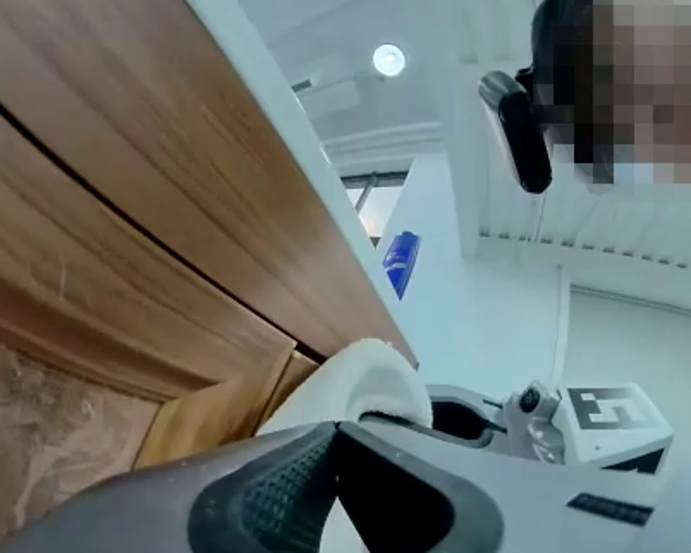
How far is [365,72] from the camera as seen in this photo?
4.129m

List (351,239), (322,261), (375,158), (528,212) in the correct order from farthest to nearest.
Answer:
1. (375,158)
2. (528,212)
3. (351,239)
4. (322,261)

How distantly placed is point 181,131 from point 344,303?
0.433 feet

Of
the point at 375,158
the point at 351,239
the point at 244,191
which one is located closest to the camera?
the point at 244,191

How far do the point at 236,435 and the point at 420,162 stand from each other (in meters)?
5.294

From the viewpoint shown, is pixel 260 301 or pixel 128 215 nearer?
pixel 128 215

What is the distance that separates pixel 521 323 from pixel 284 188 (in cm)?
340.6

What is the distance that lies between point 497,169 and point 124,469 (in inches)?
127.88

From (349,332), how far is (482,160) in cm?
294.5

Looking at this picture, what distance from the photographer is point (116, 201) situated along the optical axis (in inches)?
2.38

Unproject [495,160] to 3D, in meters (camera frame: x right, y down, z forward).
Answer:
(1.570, -1.231, 2.443)

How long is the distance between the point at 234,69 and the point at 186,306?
9.3cm

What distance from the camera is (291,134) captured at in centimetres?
11.4

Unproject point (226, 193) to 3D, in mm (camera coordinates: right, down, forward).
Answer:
(-45, -32, 92)

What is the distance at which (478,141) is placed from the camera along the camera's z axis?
227.5cm

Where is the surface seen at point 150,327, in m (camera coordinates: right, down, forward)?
(-0.065, 0.016, 0.073)

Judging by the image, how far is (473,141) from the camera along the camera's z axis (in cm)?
220.0

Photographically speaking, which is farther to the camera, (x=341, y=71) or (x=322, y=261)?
(x=341, y=71)

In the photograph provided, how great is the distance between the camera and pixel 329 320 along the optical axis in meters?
0.160

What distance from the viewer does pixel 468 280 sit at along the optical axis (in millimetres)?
3229

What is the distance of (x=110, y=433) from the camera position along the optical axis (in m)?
0.064

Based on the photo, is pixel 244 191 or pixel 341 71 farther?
pixel 341 71

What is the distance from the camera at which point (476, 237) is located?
10.402ft
